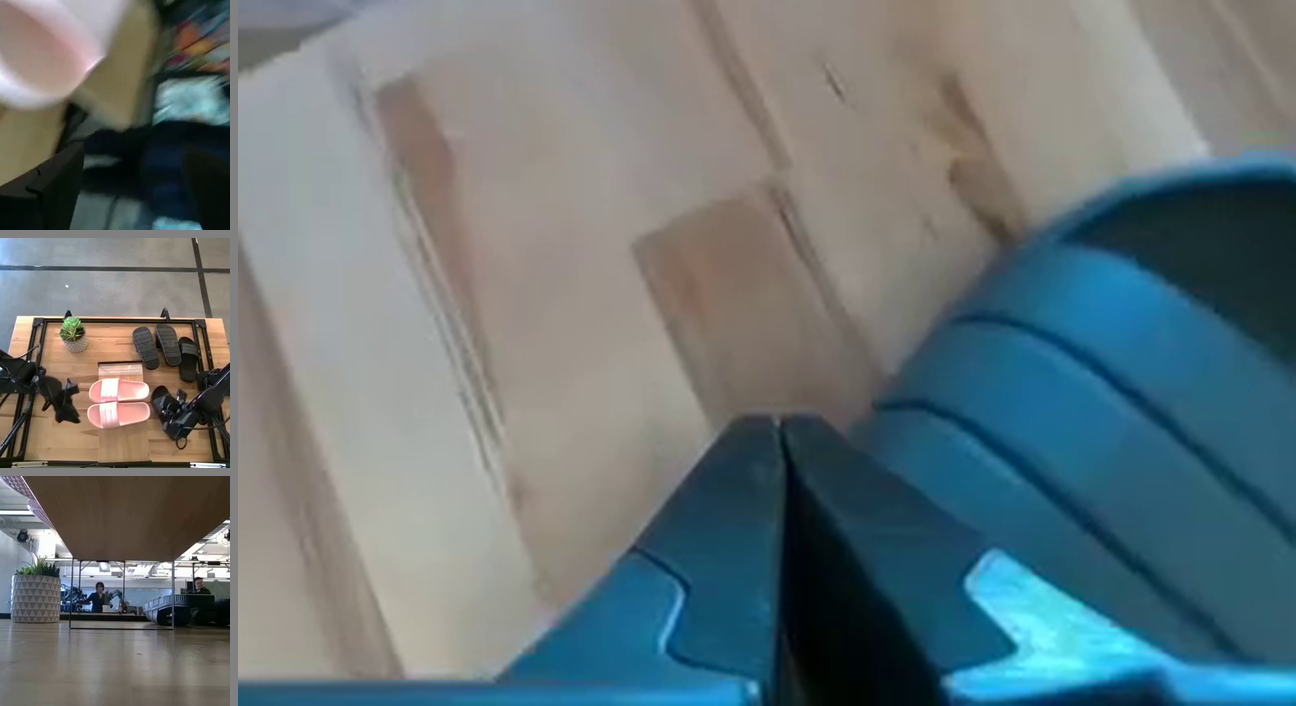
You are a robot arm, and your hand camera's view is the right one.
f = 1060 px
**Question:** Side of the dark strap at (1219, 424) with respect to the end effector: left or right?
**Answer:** Right.

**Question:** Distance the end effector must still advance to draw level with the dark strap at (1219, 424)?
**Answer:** Approximately 6.5cm.

